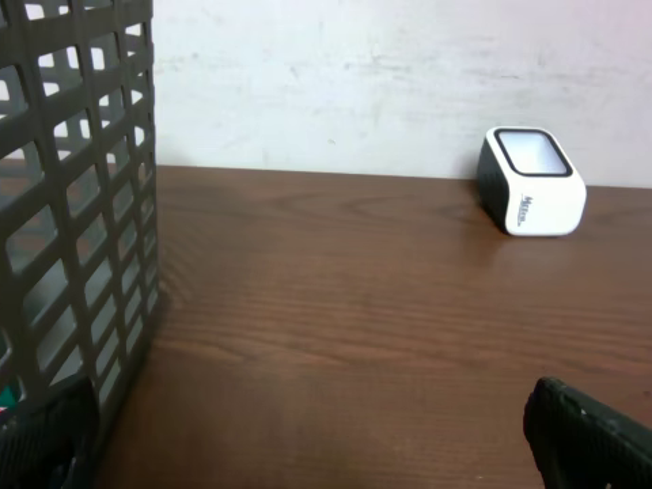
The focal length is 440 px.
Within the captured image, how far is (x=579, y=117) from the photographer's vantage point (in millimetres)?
584

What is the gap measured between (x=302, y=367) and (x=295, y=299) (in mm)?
76

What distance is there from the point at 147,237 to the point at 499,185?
0.39 meters

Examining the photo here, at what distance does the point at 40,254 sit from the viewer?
152 mm

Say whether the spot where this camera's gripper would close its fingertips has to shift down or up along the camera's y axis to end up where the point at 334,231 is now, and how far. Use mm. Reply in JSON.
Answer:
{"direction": "up", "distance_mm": 48}

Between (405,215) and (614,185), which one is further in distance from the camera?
(614,185)

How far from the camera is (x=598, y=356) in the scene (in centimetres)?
34.6

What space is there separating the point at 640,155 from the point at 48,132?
705mm

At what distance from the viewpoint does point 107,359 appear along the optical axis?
0.24 metres

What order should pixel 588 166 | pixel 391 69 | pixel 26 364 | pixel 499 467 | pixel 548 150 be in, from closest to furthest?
pixel 26 364
pixel 499 467
pixel 548 150
pixel 391 69
pixel 588 166

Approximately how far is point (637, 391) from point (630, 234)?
10.31 inches

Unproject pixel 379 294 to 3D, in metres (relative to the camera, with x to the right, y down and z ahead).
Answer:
(0.047, 0.044, 0.398)

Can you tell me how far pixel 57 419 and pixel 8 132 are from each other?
3.57 inches

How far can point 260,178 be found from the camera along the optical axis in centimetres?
59.2

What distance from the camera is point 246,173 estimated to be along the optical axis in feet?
1.98

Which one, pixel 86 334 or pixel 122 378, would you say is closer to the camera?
pixel 86 334

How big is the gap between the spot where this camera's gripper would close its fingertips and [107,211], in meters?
0.16

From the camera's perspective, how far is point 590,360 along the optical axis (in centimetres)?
34.3

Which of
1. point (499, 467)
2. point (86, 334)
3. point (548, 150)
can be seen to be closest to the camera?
point (86, 334)

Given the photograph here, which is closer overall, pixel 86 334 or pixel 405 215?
pixel 86 334

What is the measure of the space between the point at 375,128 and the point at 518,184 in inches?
7.89

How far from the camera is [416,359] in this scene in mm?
334

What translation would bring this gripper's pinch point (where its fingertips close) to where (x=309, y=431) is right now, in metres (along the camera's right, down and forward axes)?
(-0.006, 0.084, 0.182)

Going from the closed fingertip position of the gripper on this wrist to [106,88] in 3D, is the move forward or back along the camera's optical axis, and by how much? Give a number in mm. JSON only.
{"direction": "forward", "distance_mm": 95}

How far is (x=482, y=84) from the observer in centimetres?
56.0

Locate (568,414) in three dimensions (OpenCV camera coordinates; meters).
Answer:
(0.044, 0.031, 0.081)

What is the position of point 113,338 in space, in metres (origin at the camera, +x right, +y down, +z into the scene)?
(-0.120, 0.053, 0.243)
